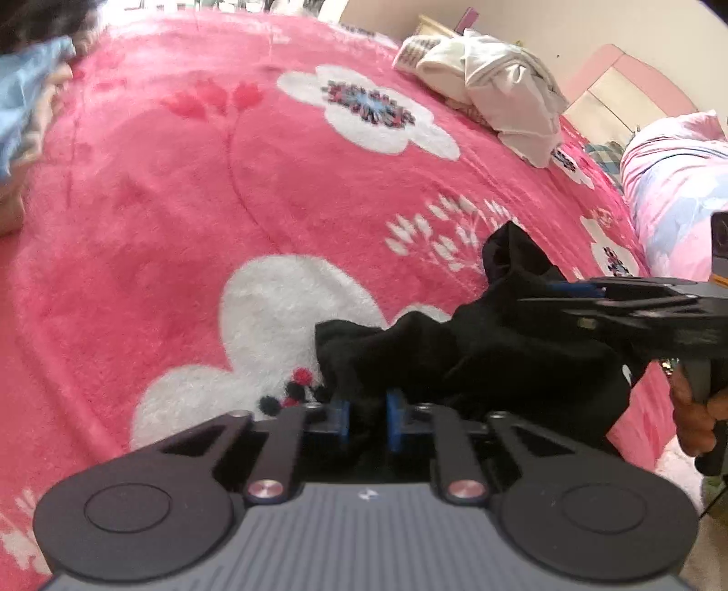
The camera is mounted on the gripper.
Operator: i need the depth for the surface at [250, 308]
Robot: 175 millimetres
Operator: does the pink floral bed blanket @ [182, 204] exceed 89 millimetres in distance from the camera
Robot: yes
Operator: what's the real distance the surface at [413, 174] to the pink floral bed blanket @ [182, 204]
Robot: 215 millimetres
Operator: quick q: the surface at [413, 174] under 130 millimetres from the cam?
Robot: no
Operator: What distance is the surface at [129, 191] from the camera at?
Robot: 177 millimetres
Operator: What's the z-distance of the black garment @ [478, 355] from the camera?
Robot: 165 millimetres
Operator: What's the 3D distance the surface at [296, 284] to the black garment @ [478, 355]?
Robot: 108 millimetres
